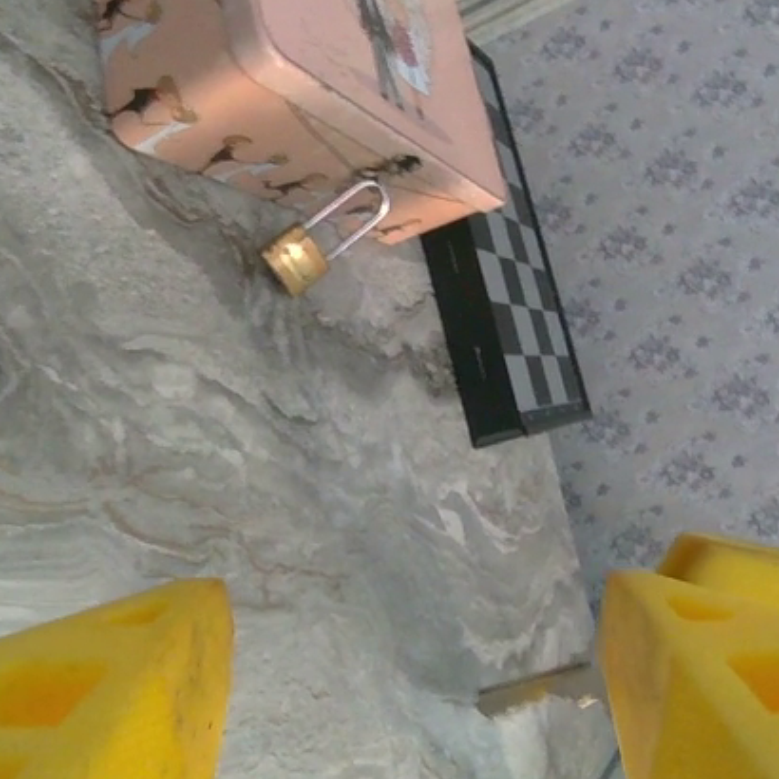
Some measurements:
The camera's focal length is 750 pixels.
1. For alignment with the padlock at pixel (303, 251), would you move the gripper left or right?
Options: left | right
left
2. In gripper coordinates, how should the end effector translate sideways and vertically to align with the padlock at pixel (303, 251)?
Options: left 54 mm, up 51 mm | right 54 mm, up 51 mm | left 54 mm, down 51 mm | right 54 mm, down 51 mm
left 54 mm, down 51 mm
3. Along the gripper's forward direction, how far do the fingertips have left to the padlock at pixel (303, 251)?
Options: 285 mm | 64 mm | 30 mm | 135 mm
285 mm
